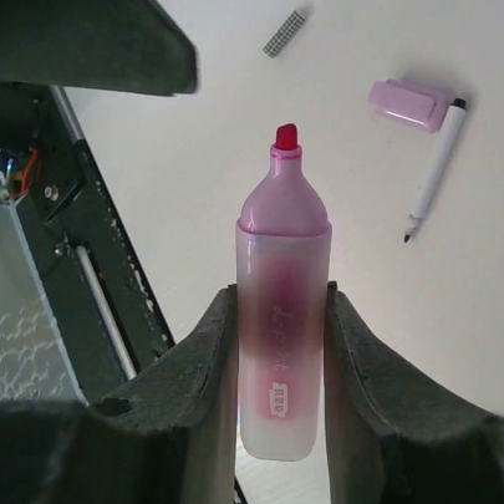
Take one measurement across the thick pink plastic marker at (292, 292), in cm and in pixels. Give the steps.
Physical size ≈ 2.2 cm
Endpoints: (238, 292), (326, 292)
Size in the image = 326 − 238 = 88 px
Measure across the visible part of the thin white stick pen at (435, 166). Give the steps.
Physical size ≈ 8.7 cm
Endpoints: (408, 240), (461, 99)
Size in the image = √((461 − 408)² + (240 − 99)²) = 151 px
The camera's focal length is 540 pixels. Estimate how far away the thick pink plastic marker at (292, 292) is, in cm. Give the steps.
Distance = focal length × physical size / size in the image = 540 × 2.2 / 88 = 13.5 cm
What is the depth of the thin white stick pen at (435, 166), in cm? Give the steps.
Distance = focal length × physical size / size in the image = 540 × 8.7 / 151 = 31.1 cm
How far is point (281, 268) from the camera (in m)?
0.130
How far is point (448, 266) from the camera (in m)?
0.313
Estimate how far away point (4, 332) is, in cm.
55.7
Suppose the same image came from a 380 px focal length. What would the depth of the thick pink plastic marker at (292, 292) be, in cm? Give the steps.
Distance = focal length × physical size / size in the image = 380 × 2.2 / 88 = 9.5 cm
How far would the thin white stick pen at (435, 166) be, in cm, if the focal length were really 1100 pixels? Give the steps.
Distance = focal length × physical size / size in the image = 1100 × 8.7 / 151 = 63.4 cm
